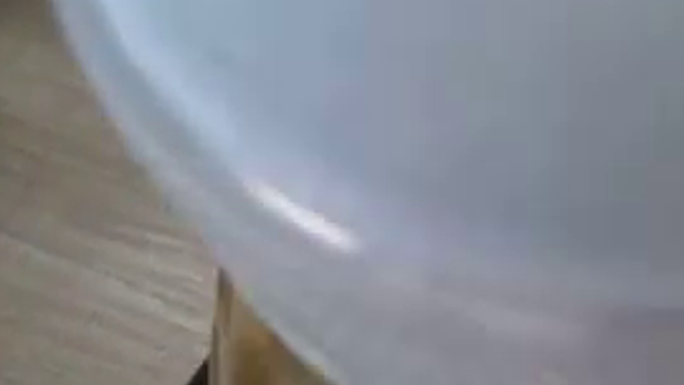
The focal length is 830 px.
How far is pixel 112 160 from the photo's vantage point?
245 millimetres

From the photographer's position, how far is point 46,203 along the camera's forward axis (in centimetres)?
24.5

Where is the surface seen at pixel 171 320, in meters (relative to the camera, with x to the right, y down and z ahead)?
(-0.041, 0.032, 0.218)

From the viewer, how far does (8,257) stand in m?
0.239

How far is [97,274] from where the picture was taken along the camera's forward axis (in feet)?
0.753

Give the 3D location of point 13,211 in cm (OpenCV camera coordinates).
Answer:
(-8.5, 0.6, 24.6)

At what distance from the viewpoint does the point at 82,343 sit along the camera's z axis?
22.2 cm

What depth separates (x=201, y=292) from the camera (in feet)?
0.720

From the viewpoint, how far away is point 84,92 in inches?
10.19

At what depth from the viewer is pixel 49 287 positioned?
0.232 meters

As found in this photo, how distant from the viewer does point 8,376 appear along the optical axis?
0.731 ft

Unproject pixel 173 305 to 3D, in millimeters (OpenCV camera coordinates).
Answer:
(-41, 29, 220)
